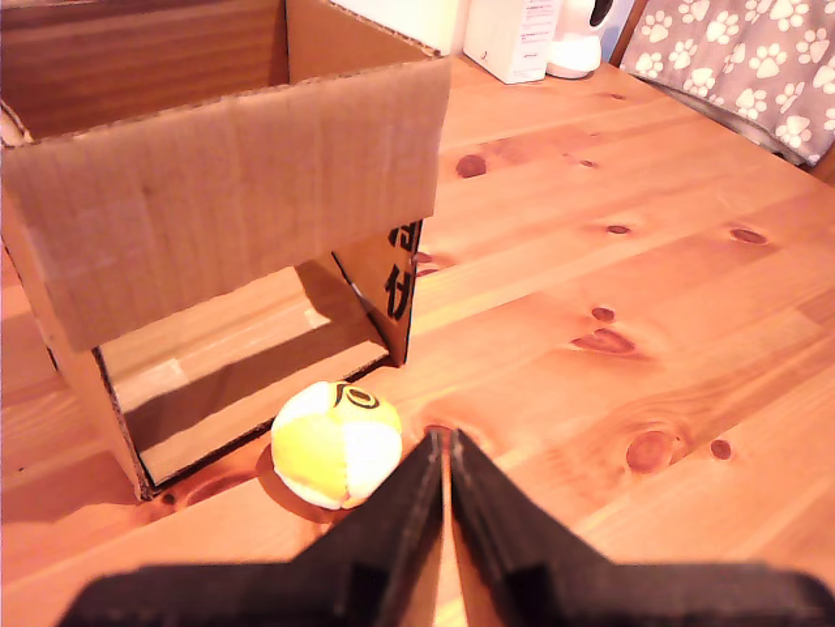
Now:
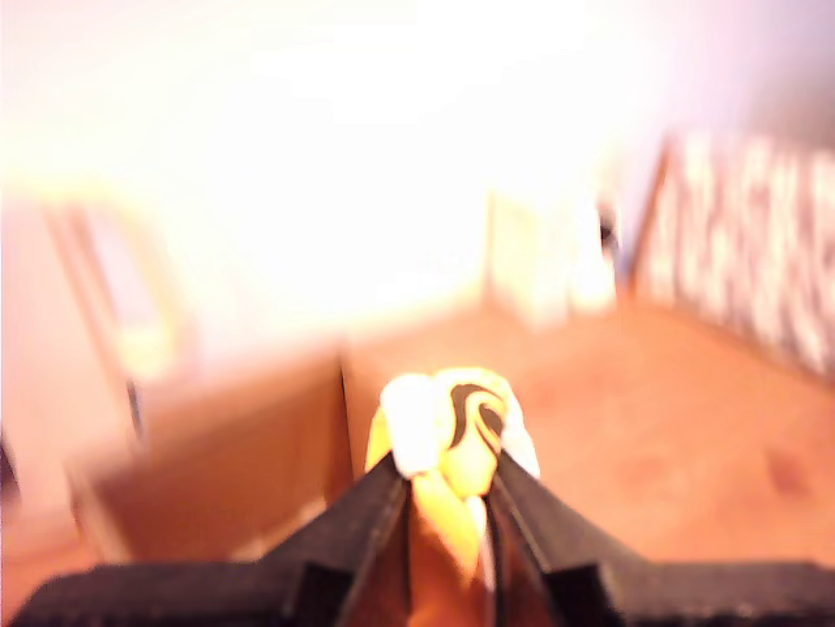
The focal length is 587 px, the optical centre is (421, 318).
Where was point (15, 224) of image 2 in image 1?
out of view
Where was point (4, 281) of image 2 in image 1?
out of view
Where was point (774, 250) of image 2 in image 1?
out of view
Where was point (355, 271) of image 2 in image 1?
out of view
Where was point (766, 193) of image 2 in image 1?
out of view
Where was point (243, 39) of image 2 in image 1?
out of view
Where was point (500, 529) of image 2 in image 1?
on the gripper
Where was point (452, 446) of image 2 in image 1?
moved
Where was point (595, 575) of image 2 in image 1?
on the gripper
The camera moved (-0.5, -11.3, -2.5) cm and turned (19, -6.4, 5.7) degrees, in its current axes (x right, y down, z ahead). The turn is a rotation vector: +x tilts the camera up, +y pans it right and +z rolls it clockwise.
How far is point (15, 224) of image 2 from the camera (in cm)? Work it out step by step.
In image 1: out of view, so can't triangulate
Estimated depth ≈ 44.6 cm
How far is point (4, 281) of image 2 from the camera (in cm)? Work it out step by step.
In image 1: out of view, so can't triangulate
Estimated depth ≈ 45.3 cm
